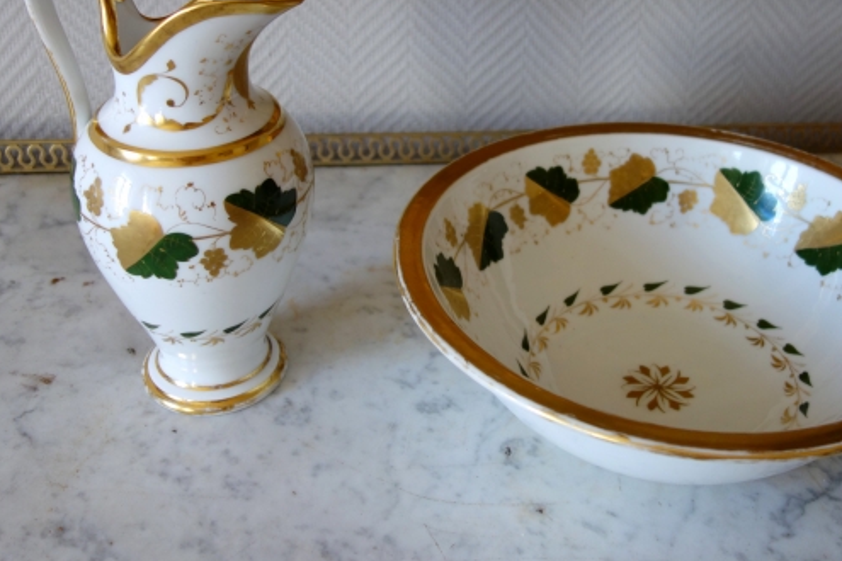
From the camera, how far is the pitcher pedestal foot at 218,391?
78.3 cm
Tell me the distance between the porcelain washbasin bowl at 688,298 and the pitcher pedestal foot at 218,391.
31.7 cm
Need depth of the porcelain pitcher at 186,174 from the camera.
68.9 cm
